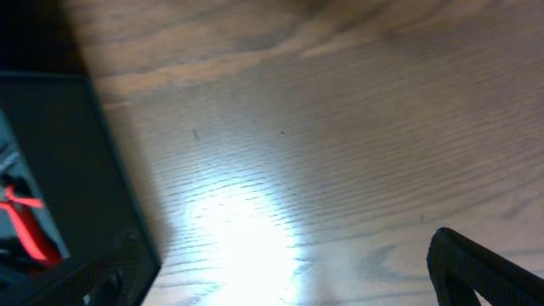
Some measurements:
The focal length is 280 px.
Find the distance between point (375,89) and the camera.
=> 0.219 metres
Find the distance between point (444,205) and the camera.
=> 0.242 metres
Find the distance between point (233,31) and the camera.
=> 0.210 metres
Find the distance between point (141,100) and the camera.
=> 0.223 metres
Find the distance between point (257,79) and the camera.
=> 0.218 metres
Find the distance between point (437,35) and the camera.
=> 0.209 metres
